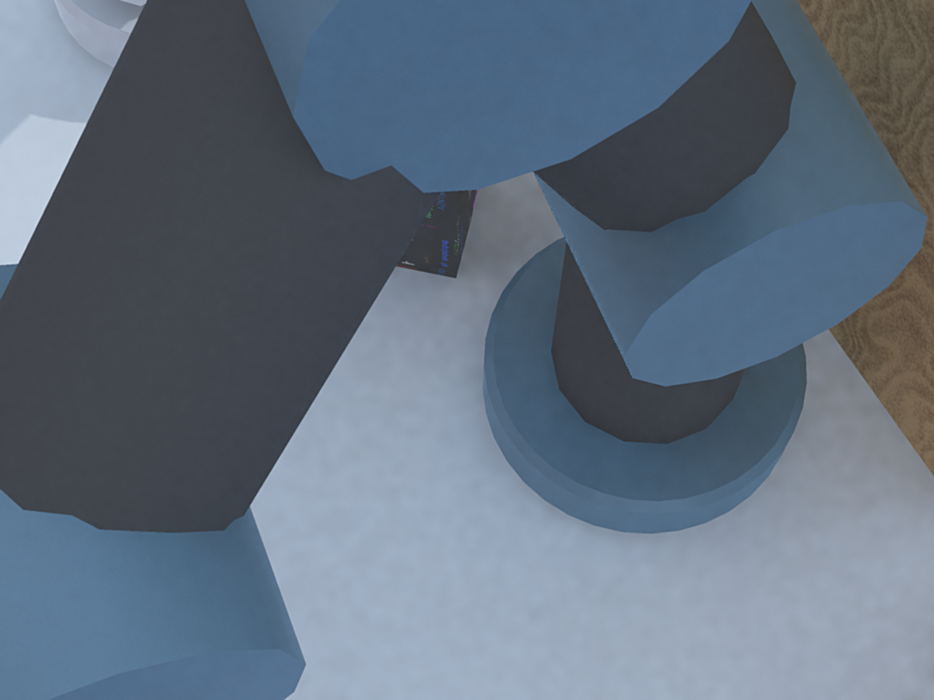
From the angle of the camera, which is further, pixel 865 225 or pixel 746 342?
pixel 746 342

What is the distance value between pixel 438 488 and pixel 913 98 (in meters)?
0.265

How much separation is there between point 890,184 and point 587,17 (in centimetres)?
19.1

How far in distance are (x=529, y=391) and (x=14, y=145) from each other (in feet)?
0.965

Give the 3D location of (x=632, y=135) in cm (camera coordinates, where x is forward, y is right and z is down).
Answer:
(41.8, 4.5, -5.8)

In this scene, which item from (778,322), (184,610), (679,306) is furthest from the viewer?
(778,322)

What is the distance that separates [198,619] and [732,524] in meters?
0.357

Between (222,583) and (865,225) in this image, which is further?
(865,225)

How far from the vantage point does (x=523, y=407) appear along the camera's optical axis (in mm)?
675

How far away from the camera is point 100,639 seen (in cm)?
37.2

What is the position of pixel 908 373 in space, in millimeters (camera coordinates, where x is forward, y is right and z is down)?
(679, 193, 10)

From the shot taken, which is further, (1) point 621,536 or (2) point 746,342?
(1) point 621,536

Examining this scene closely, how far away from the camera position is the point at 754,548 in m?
0.685

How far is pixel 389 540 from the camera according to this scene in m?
0.685

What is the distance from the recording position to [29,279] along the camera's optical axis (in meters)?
0.381

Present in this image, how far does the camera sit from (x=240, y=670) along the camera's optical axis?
40.6 cm

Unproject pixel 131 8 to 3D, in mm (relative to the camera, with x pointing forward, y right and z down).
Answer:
(764, -165, -169)

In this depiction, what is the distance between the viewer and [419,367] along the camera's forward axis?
721 mm

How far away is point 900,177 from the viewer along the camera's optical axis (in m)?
0.505

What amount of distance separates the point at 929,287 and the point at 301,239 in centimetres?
35.6

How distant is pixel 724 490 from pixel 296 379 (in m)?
0.320

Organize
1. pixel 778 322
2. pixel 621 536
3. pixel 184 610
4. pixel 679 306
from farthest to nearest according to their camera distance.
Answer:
1. pixel 621 536
2. pixel 778 322
3. pixel 679 306
4. pixel 184 610

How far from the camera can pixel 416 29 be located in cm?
31.0
